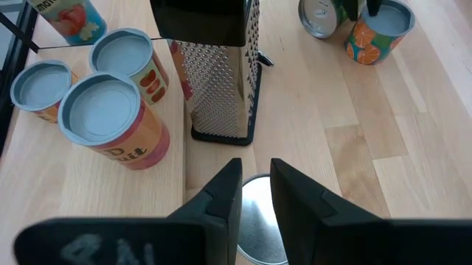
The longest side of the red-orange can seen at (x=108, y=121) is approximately 0.098 metres.
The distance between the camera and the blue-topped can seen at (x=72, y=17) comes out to 0.323 metres.
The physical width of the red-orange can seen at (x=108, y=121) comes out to 0.061 metres.
